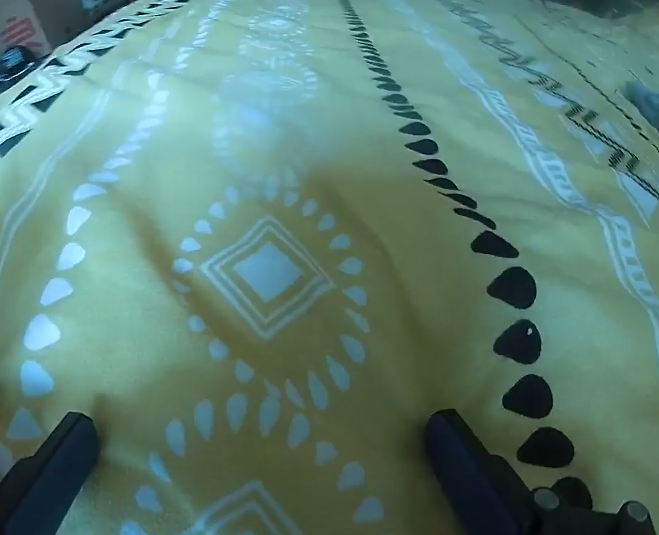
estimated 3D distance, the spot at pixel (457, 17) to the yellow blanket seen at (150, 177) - 0.553 m
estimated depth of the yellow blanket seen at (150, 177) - 0.213 m
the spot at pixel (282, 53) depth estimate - 0.367 m
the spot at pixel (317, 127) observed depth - 0.257 m
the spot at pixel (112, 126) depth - 0.254 m
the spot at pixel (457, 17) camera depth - 0.496 m
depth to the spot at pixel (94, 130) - 0.250 m
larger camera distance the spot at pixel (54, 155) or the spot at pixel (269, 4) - the spot at pixel (269, 4)
